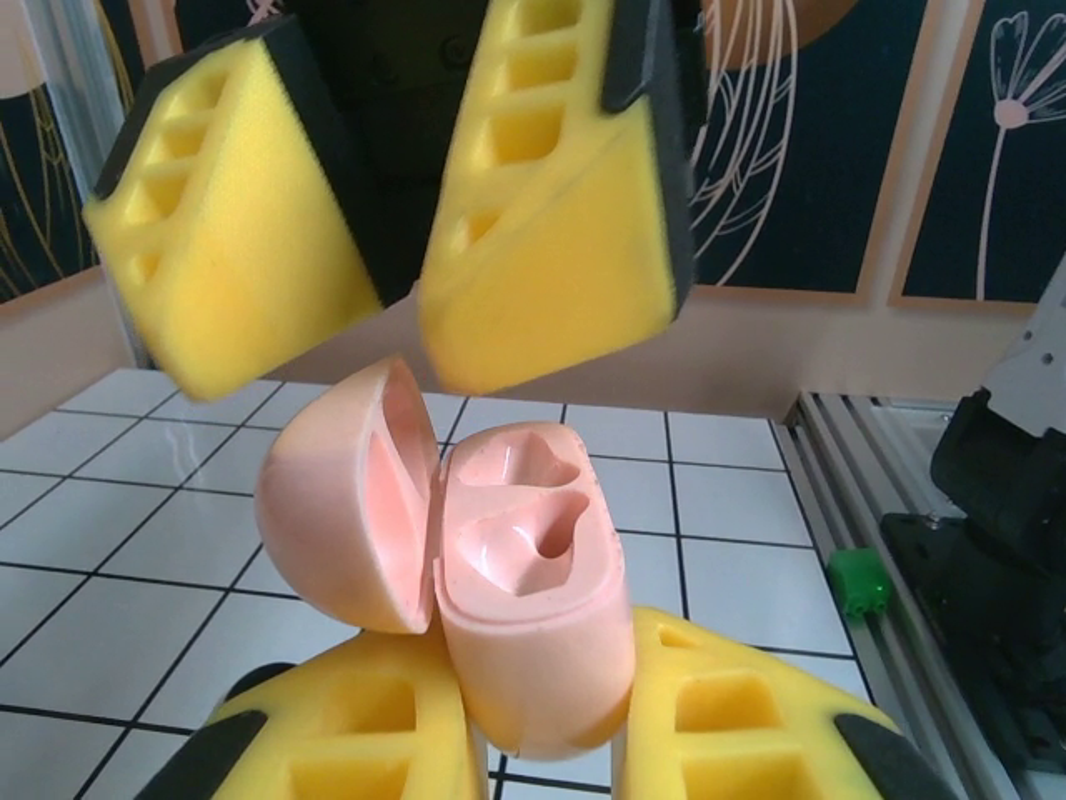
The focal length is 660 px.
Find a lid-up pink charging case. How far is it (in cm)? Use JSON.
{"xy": [520, 575], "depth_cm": 7.6}
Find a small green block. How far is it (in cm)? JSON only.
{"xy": [861, 580], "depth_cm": 44.0}
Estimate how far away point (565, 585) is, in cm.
6.7
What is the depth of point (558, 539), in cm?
8.1
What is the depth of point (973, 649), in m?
0.39
